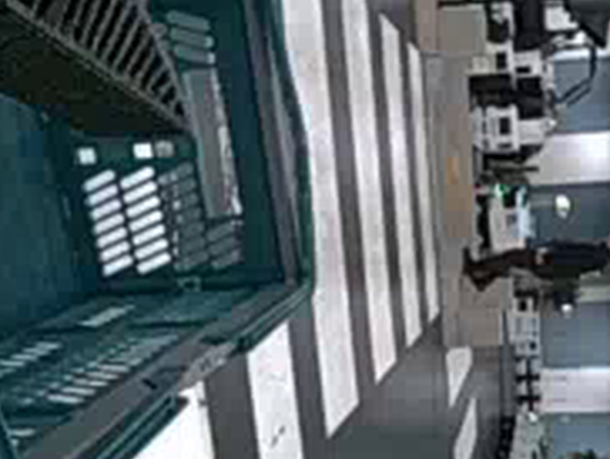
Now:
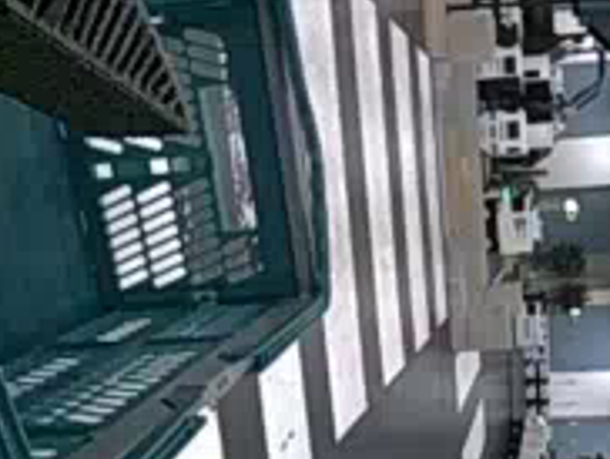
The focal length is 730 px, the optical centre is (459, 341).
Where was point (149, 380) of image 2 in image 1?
[131, 362]
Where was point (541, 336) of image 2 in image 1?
[532, 332]
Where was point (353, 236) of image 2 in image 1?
[344, 230]
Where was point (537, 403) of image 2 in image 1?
[529, 400]
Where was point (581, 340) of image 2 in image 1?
[573, 336]
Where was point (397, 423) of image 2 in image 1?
[388, 420]
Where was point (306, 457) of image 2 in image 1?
[297, 453]
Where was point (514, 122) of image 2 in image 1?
[505, 118]
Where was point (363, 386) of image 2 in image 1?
[355, 383]
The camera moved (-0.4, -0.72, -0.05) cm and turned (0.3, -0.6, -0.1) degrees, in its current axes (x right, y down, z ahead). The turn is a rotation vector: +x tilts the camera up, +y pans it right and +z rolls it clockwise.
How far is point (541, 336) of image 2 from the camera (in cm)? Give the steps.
Same point in image 1: (532, 332)
Lens distortion: small
Without the rotation = (532, 332) rotated by (-0.3, 0.6, 0.1) degrees = (540, 336)
Shift in x = 540 - 541 = -1 px, too small to triangulate
Depth ≈ 1229.7 cm
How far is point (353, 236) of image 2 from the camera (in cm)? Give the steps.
Same point in image 1: (344, 230)
Lens distortion: small
Without the rotation = (344, 230) rotated by (-0.3, 0.6, 0.1) degrees = (352, 234)
Shift in y = 234 - 236 = -2 px, too small to triangulate
Depth ≈ 372.9 cm
